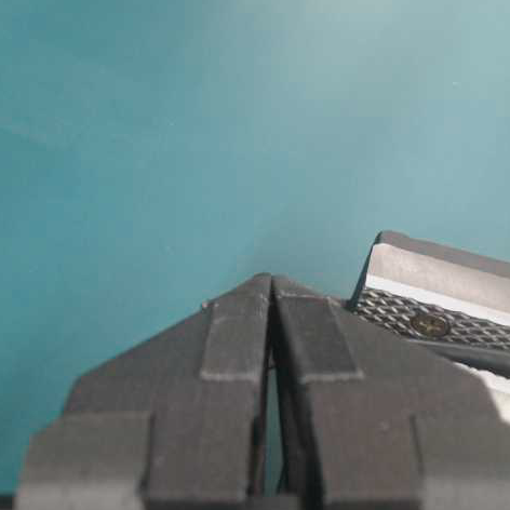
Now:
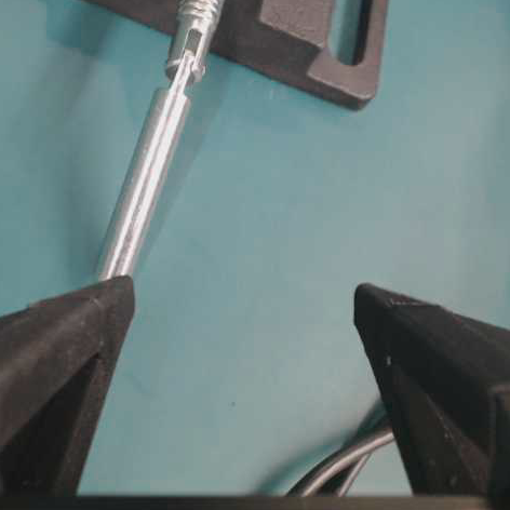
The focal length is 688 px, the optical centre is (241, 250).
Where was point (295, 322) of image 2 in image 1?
out of view
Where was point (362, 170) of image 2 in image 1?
out of view
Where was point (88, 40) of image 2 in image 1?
out of view
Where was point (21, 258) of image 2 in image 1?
out of view
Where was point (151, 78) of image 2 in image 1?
out of view
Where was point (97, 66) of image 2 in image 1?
out of view
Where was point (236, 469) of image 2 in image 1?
out of view
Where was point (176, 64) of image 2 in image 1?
out of view
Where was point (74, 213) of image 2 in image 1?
out of view
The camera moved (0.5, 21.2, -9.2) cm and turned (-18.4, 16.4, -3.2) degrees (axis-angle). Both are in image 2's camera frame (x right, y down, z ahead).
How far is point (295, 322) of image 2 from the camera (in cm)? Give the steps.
Same point in image 1: out of view, so can't triangulate
Depth by eye ~ 24.2 cm
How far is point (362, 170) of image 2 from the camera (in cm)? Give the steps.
Same point in image 1: out of view, so can't triangulate
Depth by eye ~ 27.6 cm
